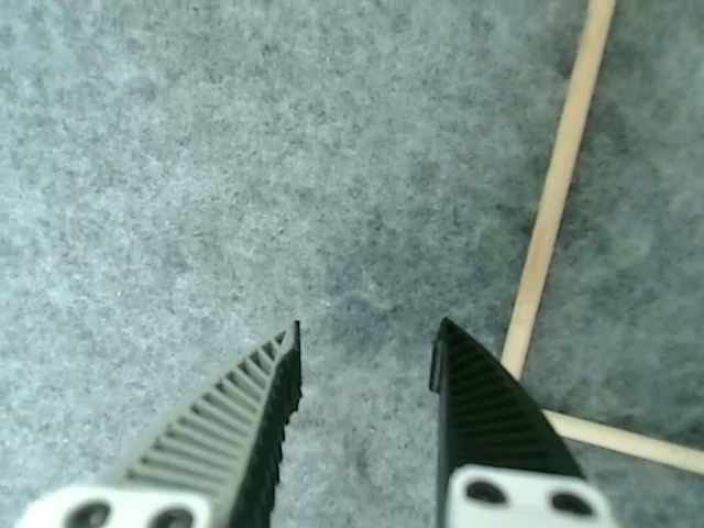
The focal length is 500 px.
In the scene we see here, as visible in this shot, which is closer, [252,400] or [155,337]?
[252,400]

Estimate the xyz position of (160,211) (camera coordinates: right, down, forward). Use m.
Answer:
(-0.045, -0.012, 0.124)

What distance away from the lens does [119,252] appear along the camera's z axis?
0.418 ft

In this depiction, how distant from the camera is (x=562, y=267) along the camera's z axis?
0.383 ft

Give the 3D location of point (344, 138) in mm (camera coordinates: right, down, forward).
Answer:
(1, -28, 116)

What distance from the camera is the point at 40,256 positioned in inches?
5.13

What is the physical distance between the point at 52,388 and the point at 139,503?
84mm

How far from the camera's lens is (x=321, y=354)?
126 mm

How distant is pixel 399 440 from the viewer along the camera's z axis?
128 mm

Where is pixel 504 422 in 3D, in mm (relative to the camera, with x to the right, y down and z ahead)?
(28, 28, 87)

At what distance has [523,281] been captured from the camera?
11.7 cm

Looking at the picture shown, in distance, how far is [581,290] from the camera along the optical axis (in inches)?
4.62

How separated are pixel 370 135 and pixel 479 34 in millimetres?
32

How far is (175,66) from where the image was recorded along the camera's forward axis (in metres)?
0.118

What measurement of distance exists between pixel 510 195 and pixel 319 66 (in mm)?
53

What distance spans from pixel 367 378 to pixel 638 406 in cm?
6.5

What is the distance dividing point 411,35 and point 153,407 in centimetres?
11.3

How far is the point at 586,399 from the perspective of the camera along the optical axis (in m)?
0.122

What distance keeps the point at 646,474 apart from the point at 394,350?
0.069 m
